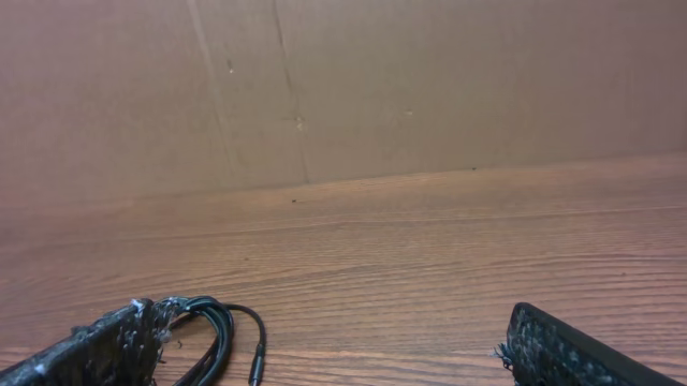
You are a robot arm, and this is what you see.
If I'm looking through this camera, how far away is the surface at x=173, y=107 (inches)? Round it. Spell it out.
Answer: Twenty-five inches.
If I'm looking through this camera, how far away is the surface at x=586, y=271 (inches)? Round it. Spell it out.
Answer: Fourteen inches.
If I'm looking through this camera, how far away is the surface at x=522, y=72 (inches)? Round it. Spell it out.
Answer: Twenty-one inches.
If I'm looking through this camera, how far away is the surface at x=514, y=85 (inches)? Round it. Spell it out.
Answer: Twenty-one inches.
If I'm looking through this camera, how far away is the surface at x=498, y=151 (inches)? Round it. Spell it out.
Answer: Twenty-three inches.
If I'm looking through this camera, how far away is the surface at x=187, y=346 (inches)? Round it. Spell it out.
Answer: Thirteen inches.
